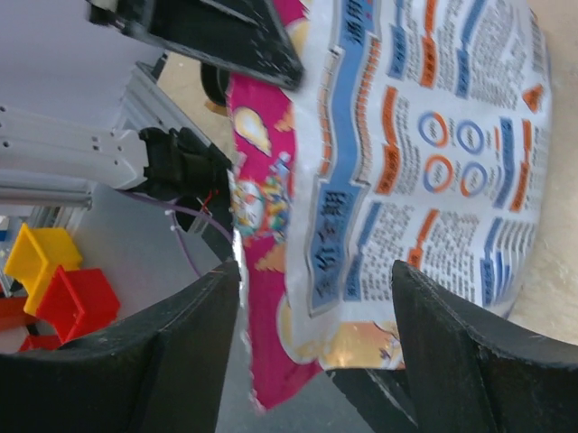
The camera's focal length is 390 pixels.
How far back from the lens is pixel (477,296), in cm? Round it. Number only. 28
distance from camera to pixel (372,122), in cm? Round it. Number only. 23
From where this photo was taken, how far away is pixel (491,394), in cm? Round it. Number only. 6
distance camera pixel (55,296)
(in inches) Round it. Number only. 31
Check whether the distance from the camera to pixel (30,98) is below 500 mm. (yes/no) no
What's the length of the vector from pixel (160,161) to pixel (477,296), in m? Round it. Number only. 0.41
